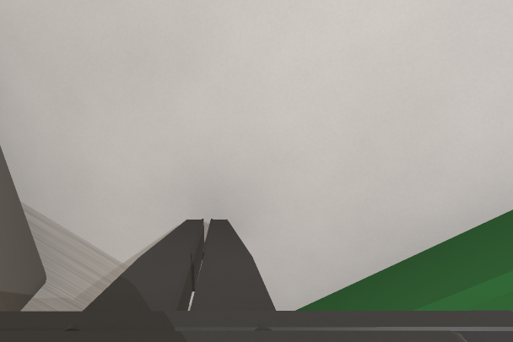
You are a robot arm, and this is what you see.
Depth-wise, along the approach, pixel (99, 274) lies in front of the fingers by 0.019 m.
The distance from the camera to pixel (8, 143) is 0.135 m.
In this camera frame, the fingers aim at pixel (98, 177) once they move up.
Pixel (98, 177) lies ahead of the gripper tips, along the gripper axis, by 0.006 m.
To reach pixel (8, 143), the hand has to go left.
